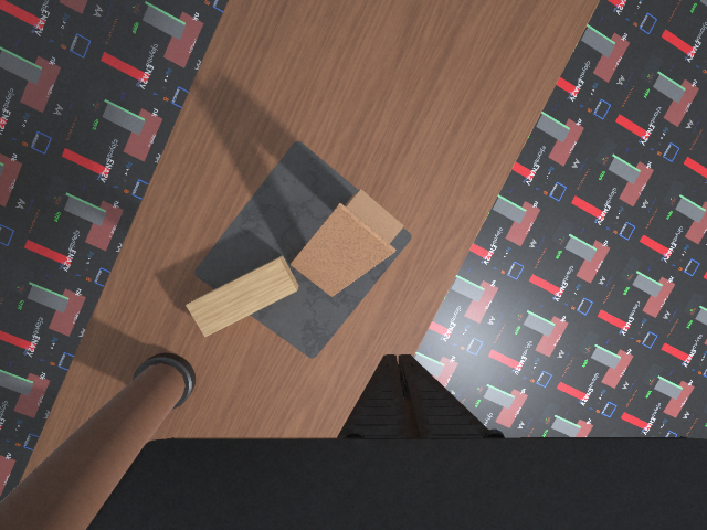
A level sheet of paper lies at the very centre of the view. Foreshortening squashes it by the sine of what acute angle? 81°
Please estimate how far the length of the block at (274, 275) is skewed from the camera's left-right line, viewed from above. 26°
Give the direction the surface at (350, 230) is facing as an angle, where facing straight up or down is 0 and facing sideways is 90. 53°
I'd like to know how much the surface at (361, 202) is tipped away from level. 0°
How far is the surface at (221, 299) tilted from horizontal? 0°
